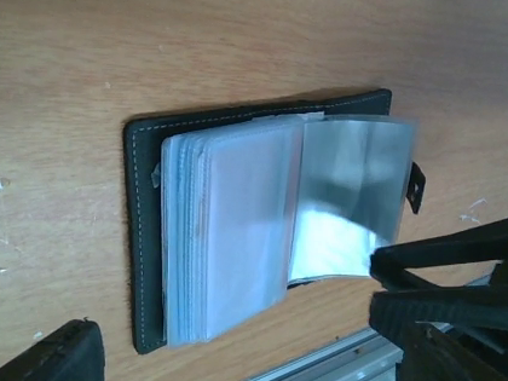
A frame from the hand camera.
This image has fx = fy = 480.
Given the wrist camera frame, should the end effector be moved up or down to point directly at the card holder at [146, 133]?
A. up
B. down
A.
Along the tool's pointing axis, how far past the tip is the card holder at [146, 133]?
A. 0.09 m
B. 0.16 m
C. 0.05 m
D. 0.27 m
A.
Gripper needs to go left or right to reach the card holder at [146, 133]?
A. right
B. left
B.
